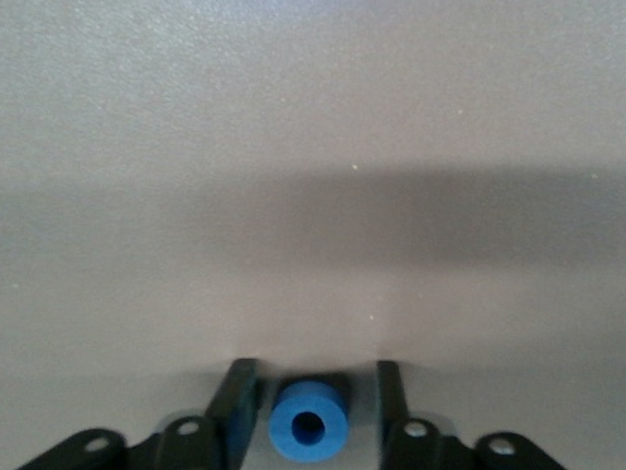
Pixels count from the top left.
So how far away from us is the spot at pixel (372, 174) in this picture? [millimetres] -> 141 millimetres.
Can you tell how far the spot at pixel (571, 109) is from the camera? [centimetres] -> 13.2 centimetres.
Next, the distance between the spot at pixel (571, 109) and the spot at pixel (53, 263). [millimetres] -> 161 millimetres.
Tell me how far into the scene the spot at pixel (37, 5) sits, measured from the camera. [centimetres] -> 13.8 centimetres.
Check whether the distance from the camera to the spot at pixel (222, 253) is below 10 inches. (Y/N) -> Y.
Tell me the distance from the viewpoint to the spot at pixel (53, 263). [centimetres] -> 15.5 centimetres.
